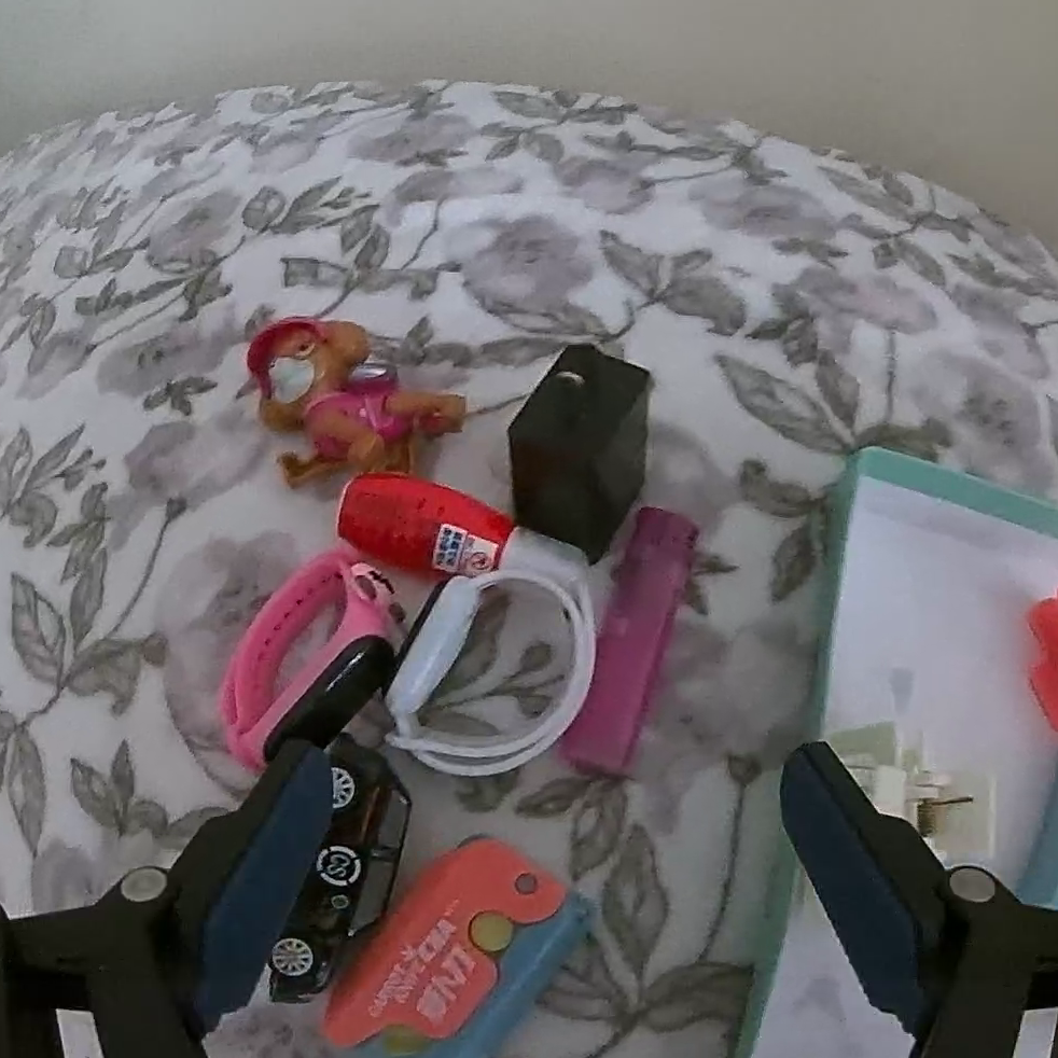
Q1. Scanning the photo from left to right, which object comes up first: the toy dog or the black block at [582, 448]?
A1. The toy dog

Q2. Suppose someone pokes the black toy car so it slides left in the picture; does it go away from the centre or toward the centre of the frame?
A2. Away from the centre

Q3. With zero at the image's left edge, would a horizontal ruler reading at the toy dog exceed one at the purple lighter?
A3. No

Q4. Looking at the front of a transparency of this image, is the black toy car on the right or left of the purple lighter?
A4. Left

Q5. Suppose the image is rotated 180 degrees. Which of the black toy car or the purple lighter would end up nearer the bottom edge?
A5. The purple lighter

